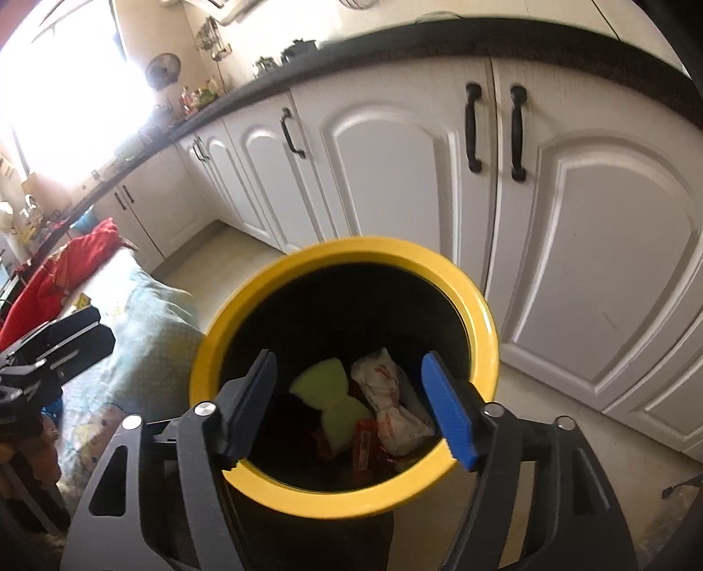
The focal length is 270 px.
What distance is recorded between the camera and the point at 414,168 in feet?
1.279

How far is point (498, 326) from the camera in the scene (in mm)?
487

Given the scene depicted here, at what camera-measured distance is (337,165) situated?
0.508 m

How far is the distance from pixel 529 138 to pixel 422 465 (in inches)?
13.56

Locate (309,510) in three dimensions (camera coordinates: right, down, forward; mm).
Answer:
(-24, 136, 122)

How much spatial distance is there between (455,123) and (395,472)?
1.572ft

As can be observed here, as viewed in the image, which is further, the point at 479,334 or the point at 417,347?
the point at 417,347

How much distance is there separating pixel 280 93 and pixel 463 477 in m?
0.915

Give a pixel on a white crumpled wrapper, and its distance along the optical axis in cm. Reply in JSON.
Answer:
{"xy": [391, 404], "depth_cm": 33.9}

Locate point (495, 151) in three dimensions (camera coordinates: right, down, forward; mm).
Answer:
(190, -178, 280)

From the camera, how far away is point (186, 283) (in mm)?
1305

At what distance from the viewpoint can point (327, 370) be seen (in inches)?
14.60

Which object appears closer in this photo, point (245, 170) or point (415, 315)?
point (415, 315)

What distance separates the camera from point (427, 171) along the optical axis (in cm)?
37.8

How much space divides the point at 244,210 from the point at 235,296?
0.937m

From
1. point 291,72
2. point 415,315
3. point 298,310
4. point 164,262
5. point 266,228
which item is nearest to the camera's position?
point 415,315

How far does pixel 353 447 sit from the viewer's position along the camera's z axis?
33.0 centimetres

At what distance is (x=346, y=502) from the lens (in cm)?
12.3

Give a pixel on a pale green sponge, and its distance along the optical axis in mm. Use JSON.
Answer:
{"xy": [334, 400], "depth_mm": 352}
